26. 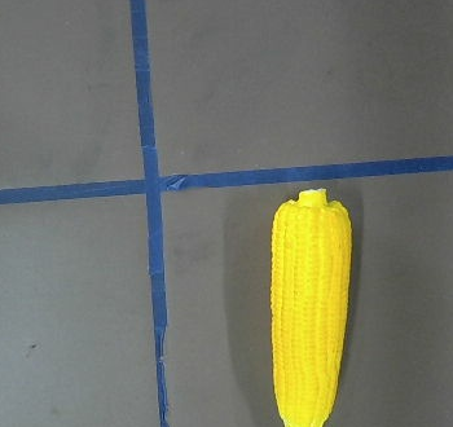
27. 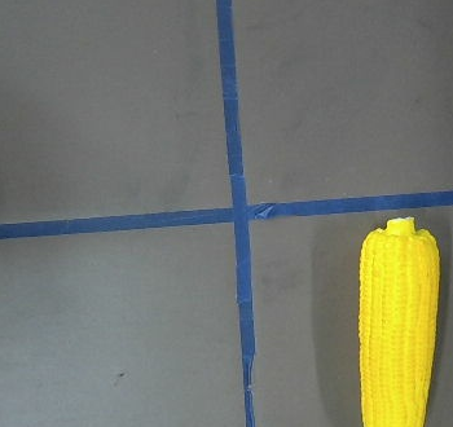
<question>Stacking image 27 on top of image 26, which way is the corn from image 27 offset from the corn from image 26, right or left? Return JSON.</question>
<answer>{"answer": "right"}</answer>
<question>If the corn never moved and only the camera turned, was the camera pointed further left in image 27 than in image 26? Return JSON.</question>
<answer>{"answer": "yes"}</answer>
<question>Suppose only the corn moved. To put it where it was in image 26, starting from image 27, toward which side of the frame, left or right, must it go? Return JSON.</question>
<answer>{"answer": "left"}</answer>
